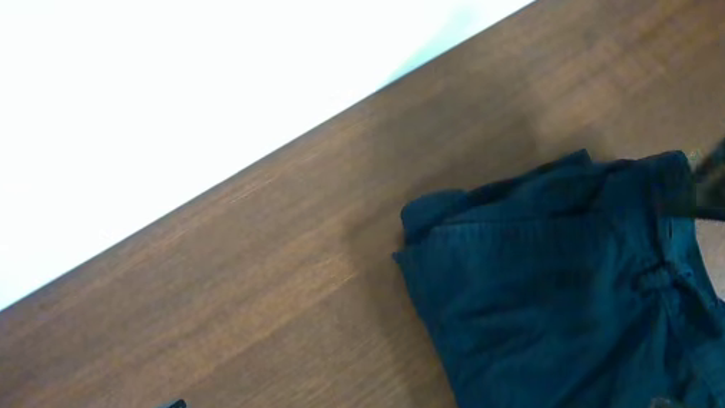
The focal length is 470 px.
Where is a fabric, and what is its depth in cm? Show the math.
Location: (582, 324)
Edges: (448, 378), (706, 274)
Apparent size = √((706 - 448)² + (378 - 274)²) = 278 px
True size ≈ 24.3 cm
Depth = focal length × true size / apparent size = 470 × 24.3 / 278 = 41.1 cm
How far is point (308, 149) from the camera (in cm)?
44.6
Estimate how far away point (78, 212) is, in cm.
36.1
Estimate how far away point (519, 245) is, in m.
0.408
